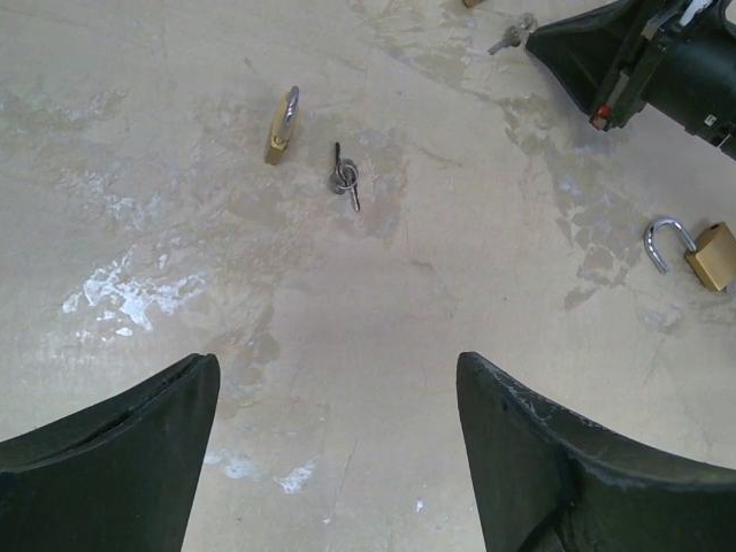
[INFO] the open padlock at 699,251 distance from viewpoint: 0.415 m.
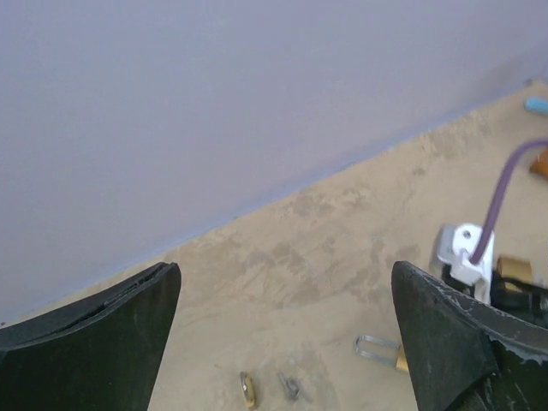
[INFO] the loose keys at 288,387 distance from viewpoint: 0.428 m.
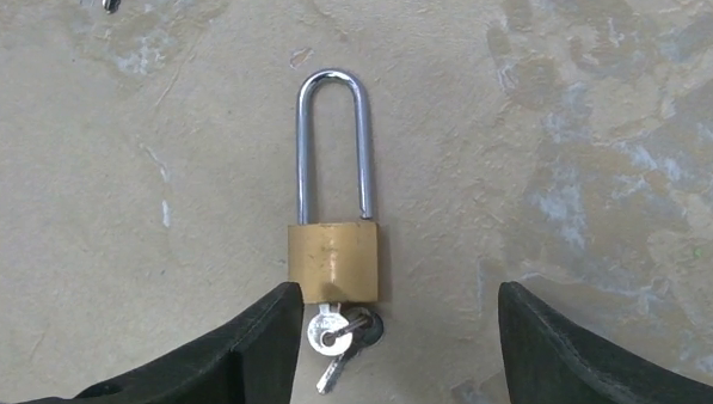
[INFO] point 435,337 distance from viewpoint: 0.172 m.
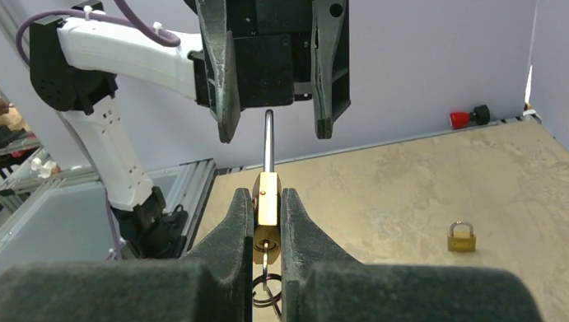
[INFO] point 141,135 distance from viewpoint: 0.906 m.
